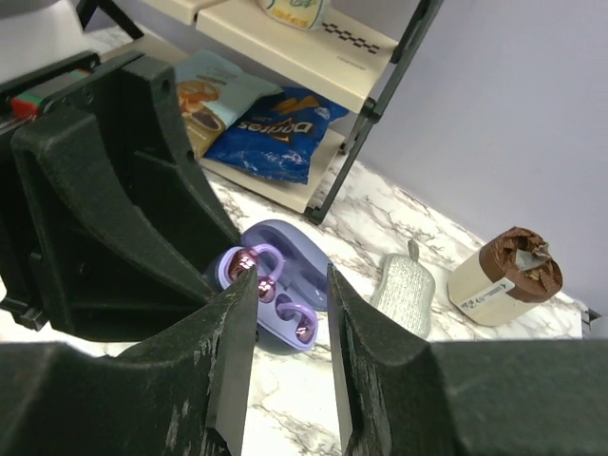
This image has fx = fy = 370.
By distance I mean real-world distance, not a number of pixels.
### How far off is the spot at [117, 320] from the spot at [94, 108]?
Approx. 83 mm

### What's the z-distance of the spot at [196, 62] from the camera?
Approx. 696 mm

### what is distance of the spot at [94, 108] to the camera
Approx. 130 mm

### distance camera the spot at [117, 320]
Approx. 153 mm

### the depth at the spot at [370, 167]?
Approx. 768 mm

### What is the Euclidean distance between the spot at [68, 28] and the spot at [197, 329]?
Approx. 117 mm

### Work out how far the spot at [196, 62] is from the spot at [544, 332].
Approx. 792 mm

